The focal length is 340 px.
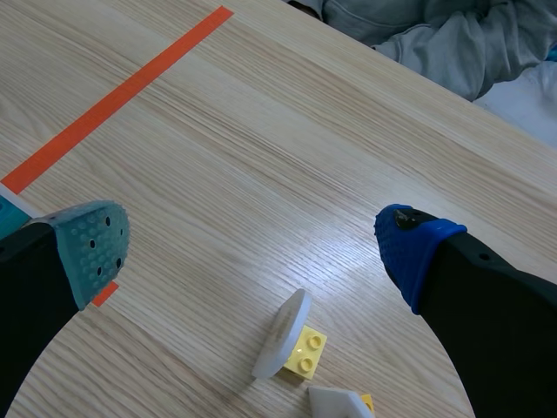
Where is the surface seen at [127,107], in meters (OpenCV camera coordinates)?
(-0.151, -0.097, 0.326)

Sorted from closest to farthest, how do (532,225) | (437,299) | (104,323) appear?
1. (437,299)
2. (104,323)
3. (532,225)

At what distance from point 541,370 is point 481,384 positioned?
1.8cm

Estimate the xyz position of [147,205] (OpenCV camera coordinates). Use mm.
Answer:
(-115, -1, 287)

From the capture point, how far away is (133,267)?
0.867 ft

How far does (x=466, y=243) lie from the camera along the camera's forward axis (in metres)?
0.084

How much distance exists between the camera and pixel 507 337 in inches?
2.69

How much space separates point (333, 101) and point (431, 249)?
31.2 centimetres

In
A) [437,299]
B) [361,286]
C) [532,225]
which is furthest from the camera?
[532,225]

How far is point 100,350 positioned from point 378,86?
1.231ft

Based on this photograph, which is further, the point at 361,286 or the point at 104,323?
the point at 361,286

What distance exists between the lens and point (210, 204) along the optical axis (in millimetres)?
298

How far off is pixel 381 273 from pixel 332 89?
21.0 centimetres

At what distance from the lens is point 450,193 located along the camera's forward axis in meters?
0.346

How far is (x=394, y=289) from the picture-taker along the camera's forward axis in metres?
0.292

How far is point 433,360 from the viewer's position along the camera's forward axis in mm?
272

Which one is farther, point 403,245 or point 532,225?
point 532,225

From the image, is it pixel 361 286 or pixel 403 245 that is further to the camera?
pixel 361 286

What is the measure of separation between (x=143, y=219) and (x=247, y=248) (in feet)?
0.295

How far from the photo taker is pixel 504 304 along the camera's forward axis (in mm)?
68

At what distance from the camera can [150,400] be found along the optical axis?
0.229 m

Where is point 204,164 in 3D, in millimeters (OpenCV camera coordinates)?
(-73, -40, 314)

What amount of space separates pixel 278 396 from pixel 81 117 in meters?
0.296
